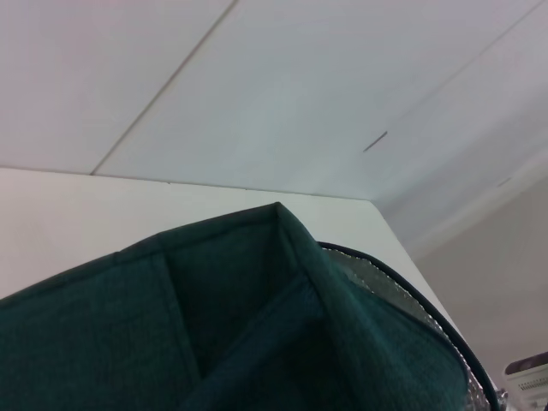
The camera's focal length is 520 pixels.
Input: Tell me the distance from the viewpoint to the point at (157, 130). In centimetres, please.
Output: ~45.5 cm
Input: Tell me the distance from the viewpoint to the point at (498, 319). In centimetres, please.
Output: ~145.2 cm
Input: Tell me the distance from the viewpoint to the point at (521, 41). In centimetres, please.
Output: ~63.0 cm
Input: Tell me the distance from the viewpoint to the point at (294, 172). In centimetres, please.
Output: ~66.7 cm
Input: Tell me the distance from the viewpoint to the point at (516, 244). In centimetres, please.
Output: ~141.5 cm
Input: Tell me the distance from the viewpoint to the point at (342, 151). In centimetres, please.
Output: ~68.0 cm
